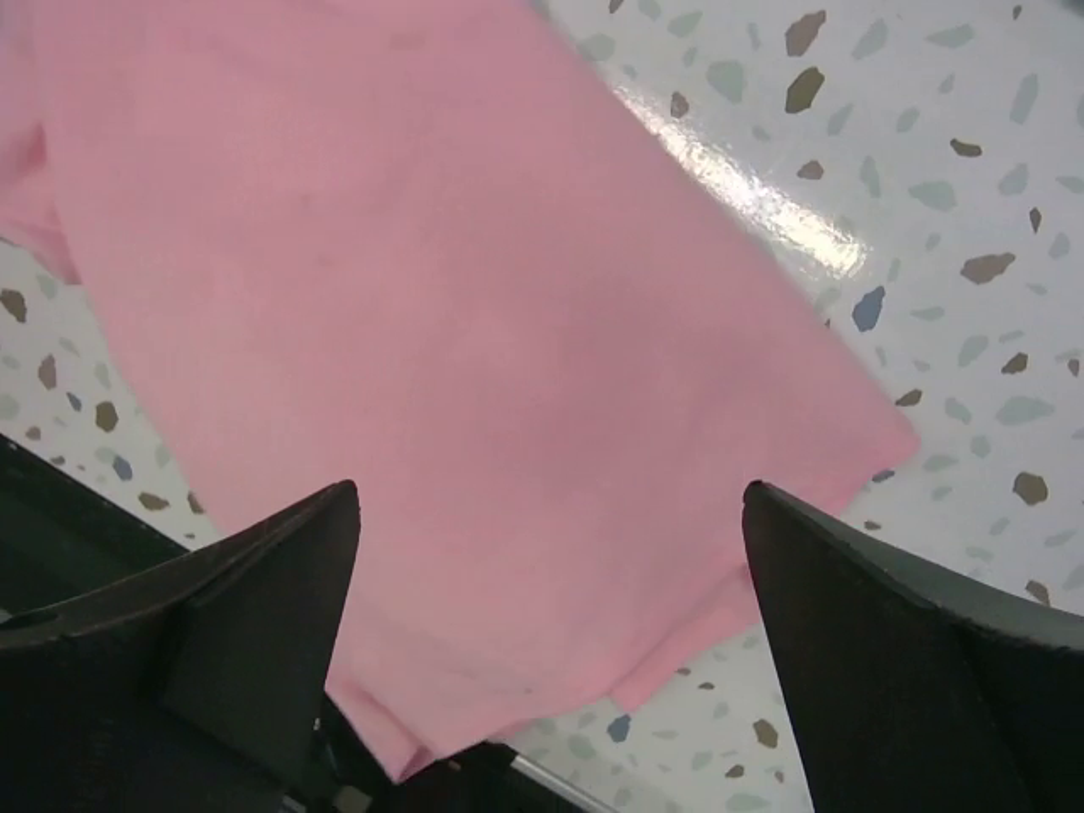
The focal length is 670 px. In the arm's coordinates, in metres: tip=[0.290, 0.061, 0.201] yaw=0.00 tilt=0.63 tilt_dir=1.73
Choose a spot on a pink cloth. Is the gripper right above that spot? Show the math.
Pink cloth: at (381, 249)
Going straight down, the gripper lands at: (596, 358)
Gap right in the image ≈ -0.107 m
Gap up in the image ≈ 0.052 m
Image right, in the arm's axes = (cos(yaw), sin(yaw)) = (cos(0.00), sin(0.00)) = (1.000, 0.000)
Image up, in the arm's axes = (-sin(yaw), cos(yaw)) = (0.000, 1.000)
Move = gap right * image right + gap up * image up = -0.107 * (1.000, 0.000) + 0.052 * (0.000, 1.000) = (-0.107, 0.052) m
New position = tip + move = (0.290, 0.061) + (-0.107, 0.052) = (0.183, 0.113) m
Distance to move = sqrt((-0.107)^2 + 0.052^2) = 0.119 m
Lined up (within 0.02 m)? 0.119 >= 0.02, so no
